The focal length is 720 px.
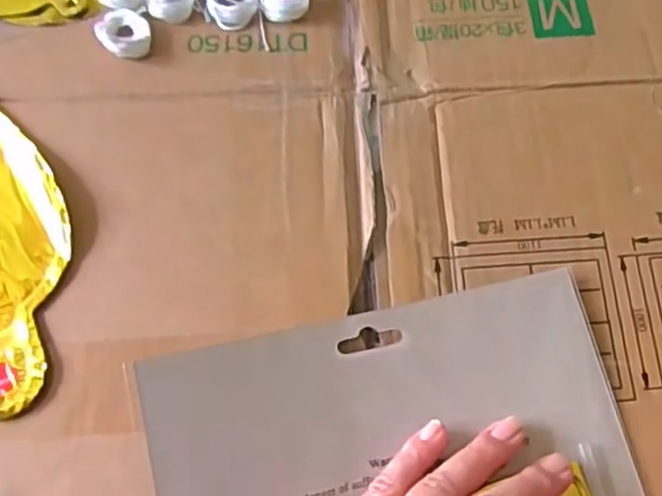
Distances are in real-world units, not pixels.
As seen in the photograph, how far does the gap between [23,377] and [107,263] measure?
6.1 cm

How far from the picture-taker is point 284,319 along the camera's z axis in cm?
32.8

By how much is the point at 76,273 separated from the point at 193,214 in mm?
60

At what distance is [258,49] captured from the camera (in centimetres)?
40.2

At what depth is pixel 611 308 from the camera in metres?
0.323

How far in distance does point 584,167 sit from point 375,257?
0.376 feet

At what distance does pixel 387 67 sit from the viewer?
387 millimetres

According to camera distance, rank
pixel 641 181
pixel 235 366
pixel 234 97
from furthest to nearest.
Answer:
pixel 234 97 > pixel 641 181 > pixel 235 366

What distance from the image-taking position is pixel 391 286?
0.337 meters

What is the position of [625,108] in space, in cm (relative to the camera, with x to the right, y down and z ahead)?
(15.3, -7.2, 36.4)

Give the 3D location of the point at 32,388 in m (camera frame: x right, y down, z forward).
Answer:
(-0.127, 0.060, 0.324)

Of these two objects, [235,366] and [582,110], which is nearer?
[235,366]

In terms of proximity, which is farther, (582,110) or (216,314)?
(582,110)

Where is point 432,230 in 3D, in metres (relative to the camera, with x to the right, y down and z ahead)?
(0.049, -0.009, 0.345)

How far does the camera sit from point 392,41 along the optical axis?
15.55 inches

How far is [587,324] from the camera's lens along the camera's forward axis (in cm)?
31.5

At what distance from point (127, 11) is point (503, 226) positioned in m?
0.235

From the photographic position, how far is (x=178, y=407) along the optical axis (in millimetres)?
303

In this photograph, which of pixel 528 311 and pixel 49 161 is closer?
pixel 528 311

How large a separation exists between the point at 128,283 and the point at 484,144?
18.3 cm

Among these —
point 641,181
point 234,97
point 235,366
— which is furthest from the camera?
point 234,97

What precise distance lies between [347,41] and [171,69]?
0.313ft

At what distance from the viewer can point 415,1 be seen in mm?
407
